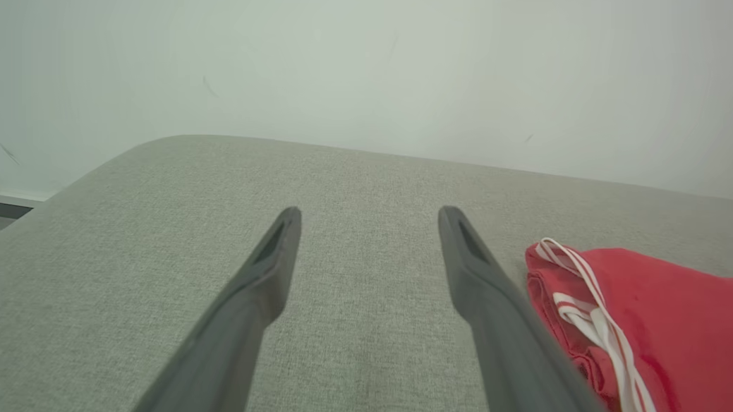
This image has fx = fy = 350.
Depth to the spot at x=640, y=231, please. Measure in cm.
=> Roughly 34.6 centimetres.
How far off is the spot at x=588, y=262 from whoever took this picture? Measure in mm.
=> Maybe 242 millimetres.
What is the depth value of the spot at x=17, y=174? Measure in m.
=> The camera is 0.711 metres from the spot at x=17, y=174.
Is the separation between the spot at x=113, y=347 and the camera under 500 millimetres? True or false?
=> true
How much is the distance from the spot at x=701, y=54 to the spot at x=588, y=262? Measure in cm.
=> About 58.4 centimetres.
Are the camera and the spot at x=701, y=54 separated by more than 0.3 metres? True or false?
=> true
